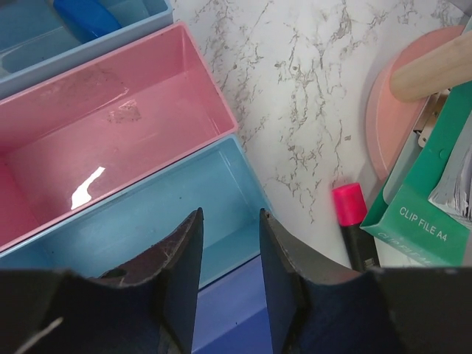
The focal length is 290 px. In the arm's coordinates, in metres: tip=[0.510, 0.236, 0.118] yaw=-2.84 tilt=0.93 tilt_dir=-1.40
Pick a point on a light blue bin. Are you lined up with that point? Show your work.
Light blue bin: pixel (38, 49)
Where the gripper would land if lowered straight down: (212, 208)
Offset right in the picture ≈ -0.138 m
Offset up in the picture ≈ 0.126 m
Picture right, in the arm's axes = (cos(yaw), sin(yaw)) = (cos(-2.84), sin(-2.84)) = (-0.955, -0.297)
Picture up, in the arm's axes = (-sin(yaw), cos(yaw)) = (0.297, -0.955)
Move = offset right * picture right + offset up * picture up = -0.138 * (-0.955, -0.297) + 0.126 * (0.297, -0.955) = (0.169, -0.079) m
New position = tip + move = (0.510, 0.236) + (0.169, -0.079) = (0.679, 0.157) m
Distance to move = sqrt(0.169^2 + (-0.079)^2) = 0.187 m
Lined up (within 0.02 m)? 0.187 >= 0.02, so no
